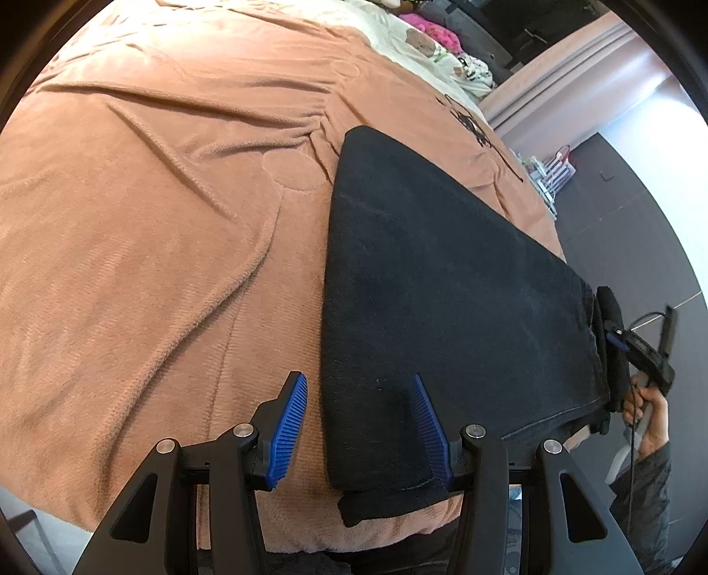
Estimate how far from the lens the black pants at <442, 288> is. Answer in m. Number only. 0.185
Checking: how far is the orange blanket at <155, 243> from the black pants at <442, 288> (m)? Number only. 0.179
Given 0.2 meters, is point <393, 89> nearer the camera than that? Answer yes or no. no
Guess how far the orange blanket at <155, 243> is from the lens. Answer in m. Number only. 0.106
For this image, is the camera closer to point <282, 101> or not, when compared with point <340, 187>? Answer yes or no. no
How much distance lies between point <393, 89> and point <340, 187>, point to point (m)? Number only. 0.386
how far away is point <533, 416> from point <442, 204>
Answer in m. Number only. 0.201
